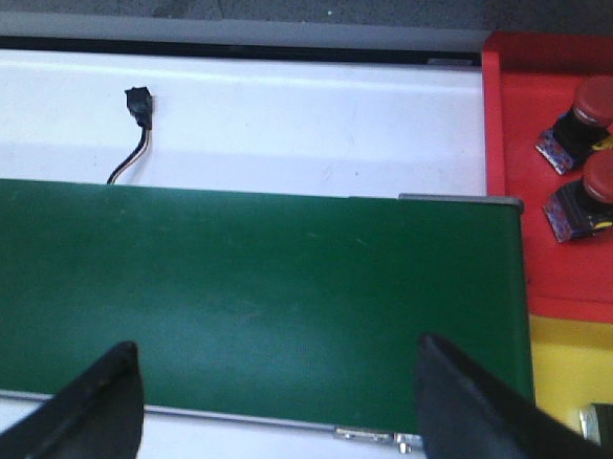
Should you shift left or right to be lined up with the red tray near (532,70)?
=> right
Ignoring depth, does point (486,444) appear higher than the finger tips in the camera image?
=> no
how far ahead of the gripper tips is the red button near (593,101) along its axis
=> about 26.4 centimetres
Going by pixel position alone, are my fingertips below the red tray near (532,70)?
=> yes
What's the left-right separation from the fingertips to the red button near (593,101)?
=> right by 21.0 centimetres
